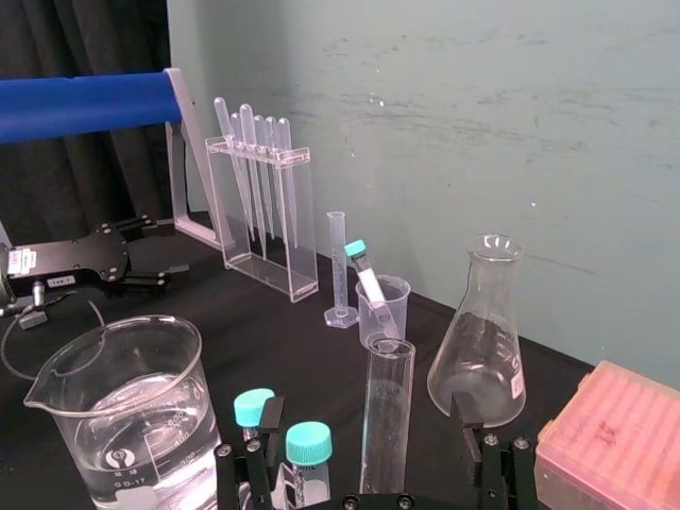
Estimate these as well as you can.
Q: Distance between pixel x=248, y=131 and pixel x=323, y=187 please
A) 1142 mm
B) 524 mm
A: B) 524 mm
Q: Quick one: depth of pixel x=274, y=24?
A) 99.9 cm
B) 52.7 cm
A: A) 99.9 cm
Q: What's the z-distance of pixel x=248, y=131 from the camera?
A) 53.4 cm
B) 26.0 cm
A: A) 53.4 cm
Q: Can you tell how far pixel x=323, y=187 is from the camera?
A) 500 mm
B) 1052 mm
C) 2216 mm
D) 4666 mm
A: B) 1052 mm
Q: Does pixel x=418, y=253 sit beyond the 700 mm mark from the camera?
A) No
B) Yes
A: B) Yes
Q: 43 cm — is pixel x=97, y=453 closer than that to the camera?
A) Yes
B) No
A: A) Yes
